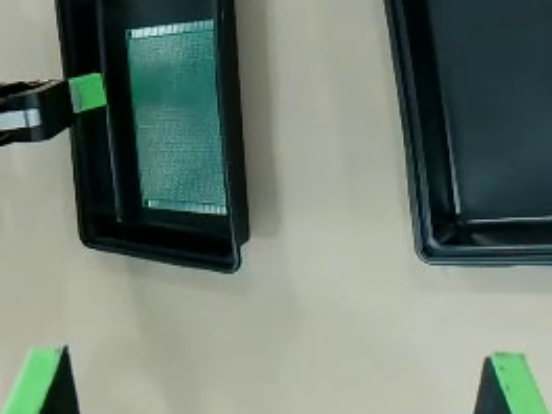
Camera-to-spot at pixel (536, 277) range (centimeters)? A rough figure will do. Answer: 36 centimeters.
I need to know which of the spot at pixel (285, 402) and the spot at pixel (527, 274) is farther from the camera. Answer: The spot at pixel (285, 402).
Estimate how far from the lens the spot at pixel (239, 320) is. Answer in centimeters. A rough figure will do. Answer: 48 centimeters.
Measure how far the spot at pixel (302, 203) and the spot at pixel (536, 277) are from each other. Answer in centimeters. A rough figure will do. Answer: 14 centimeters.
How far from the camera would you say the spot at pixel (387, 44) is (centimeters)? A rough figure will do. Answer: 38 centimeters.
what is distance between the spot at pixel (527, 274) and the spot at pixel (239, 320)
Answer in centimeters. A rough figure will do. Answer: 19 centimeters.
